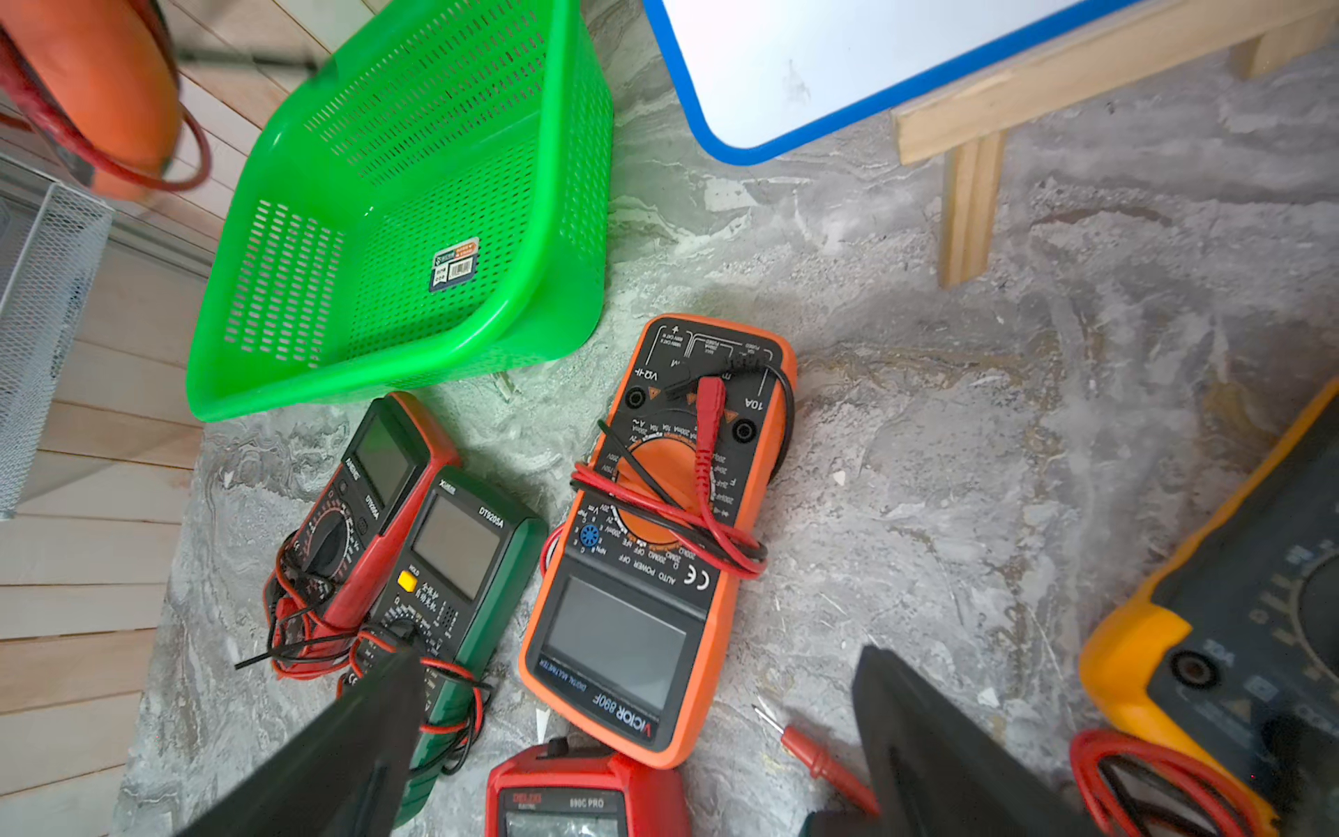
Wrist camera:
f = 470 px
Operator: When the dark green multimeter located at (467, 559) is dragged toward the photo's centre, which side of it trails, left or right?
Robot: Left
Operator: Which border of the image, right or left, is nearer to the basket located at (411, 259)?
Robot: Left
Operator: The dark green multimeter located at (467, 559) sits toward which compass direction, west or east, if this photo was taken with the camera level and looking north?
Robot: West
